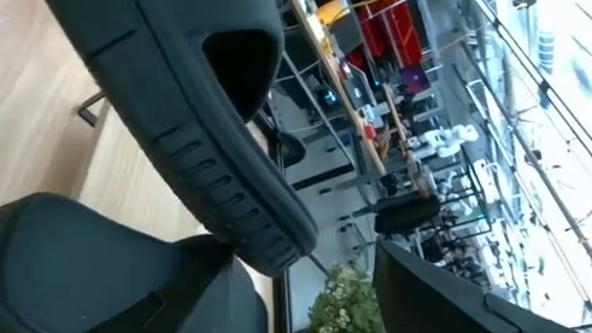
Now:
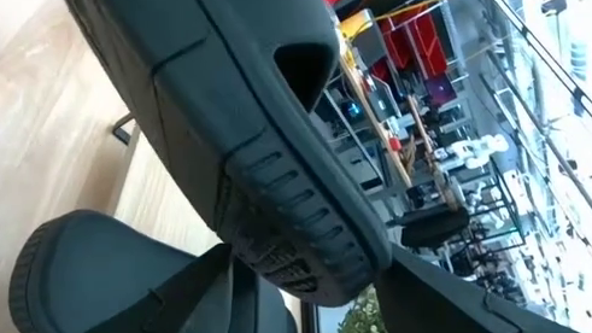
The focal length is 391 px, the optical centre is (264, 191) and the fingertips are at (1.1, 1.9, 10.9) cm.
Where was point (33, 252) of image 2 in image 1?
out of view
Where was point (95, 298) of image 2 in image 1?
[57, 284]
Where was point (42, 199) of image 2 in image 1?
[2, 181]
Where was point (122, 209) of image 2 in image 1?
[87, 193]
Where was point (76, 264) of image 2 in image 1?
[35, 249]
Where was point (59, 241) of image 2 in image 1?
[17, 225]
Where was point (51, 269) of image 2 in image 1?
[7, 253]
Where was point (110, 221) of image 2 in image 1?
[72, 205]
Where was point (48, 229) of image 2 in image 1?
[5, 212]
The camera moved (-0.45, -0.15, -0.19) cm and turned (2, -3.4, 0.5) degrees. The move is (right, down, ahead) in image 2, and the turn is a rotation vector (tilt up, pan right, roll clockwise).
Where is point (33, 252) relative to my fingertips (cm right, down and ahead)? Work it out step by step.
In image 1: out of view, so can't triangulate
Estimated depth ≈ 17.8 cm
Right of the camera = (x − centre x) × depth ÷ focal length = (33 − 264) × 17.8 ÷ 391 = -10.5 cm
Down from the camera = (y − centre y) × depth ÷ focal length = (252 − 191) × 17.8 ÷ 391 = 2.8 cm
From the fingertips = (right, down, depth) − fingertips = (-10.5, 2.8, 17.8) − (1.1, 1.9, 10.9) = (-11.6, 0.9, 6.9) cm
Between the fingers? no
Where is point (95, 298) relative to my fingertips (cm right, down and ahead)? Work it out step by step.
In image 1: (57, 284)
Lens distortion: small, but there's too little parallax to triangulate reliably
Estimated depth ≈ 19.2 cm
Right of the camera = (x − centre x) × depth ÷ focal length = (95 − 264) × 19.2 ÷ 391 = -8.3 cm
Down from the camera = (y − centre y) × depth ÷ focal length = (298 − 191) × 19.2 ÷ 391 = 5.3 cm
From the fingertips = (right, down, depth) − fingertips = (-8.3, 5.3, 19.2) − (1.1, 1.9, 10.9) = (-9.4, 3.4, 8.3) cm
Between the fingers? no
